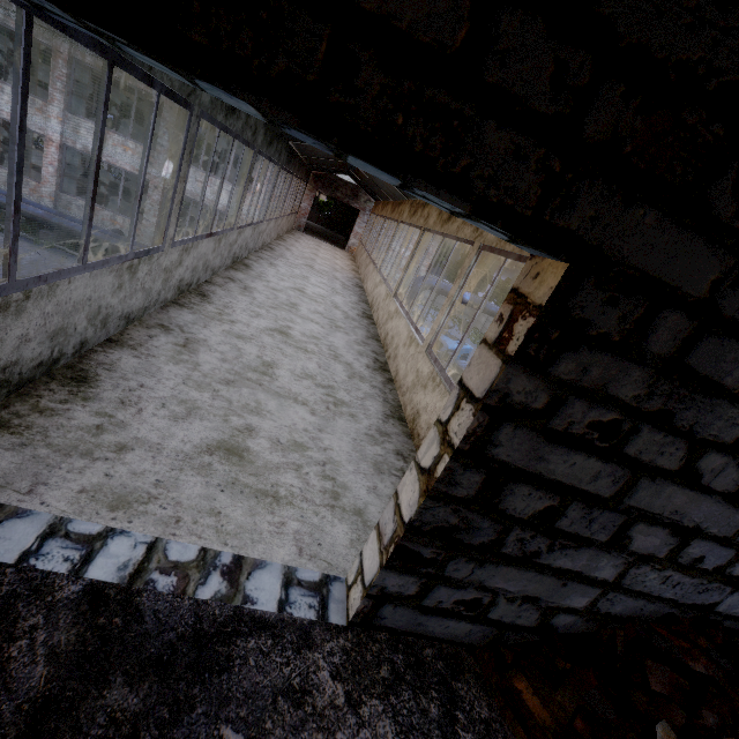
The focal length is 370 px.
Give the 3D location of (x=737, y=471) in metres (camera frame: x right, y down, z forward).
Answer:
(1.87, 0.52, 1.88)

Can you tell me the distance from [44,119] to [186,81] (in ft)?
75.9

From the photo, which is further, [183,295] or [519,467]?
[183,295]

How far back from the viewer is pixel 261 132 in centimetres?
662

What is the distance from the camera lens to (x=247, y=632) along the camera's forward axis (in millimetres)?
1897

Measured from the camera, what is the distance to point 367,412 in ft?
15.0

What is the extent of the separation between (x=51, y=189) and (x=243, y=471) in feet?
73.5

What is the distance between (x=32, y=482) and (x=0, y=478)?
0.48 ft

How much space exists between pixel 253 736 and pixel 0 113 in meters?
25.3

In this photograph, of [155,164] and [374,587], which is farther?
[155,164]

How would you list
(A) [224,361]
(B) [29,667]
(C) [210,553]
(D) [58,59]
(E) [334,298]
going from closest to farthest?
1. (B) [29,667]
2. (C) [210,553]
3. (A) [224,361]
4. (E) [334,298]
5. (D) [58,59]

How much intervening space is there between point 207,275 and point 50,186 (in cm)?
1791

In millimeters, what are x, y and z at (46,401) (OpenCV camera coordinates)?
(-2352, 231, 2693)

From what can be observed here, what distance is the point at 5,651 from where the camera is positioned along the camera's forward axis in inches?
58.3

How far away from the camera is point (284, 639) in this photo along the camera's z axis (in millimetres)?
1939

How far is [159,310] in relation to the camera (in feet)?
15.5

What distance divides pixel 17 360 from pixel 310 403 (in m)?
2.45

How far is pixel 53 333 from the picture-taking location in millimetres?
2832

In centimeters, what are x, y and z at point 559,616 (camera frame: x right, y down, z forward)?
(116, 151, 226)

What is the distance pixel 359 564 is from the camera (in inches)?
89.2

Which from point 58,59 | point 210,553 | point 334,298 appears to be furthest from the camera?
point 58,59

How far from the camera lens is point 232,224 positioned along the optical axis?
7066mm

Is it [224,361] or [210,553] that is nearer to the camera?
[210,553]
